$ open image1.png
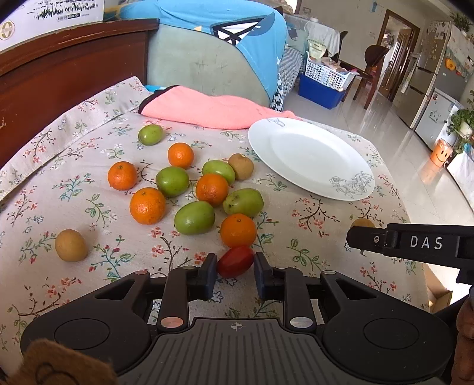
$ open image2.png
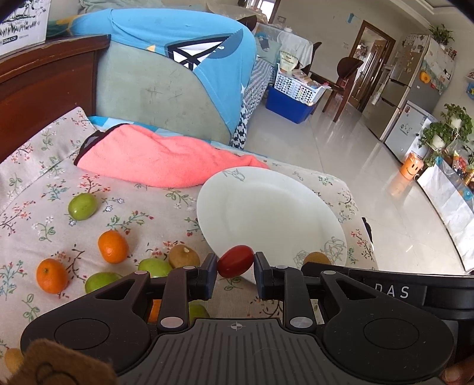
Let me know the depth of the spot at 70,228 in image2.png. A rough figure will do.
192 mm
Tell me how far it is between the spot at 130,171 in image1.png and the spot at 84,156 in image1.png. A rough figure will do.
106 mm
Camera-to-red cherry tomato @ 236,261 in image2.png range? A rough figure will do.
140 mm
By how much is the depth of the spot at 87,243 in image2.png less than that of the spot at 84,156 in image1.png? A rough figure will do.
53 mm
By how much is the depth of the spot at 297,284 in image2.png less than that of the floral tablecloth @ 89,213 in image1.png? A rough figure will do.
99 mm
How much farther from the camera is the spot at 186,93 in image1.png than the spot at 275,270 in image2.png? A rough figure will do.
250 mm
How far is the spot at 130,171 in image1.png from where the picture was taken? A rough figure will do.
207 mm
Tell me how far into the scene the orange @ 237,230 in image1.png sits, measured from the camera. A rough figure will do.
178 mm
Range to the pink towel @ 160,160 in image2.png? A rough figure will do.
283 mm
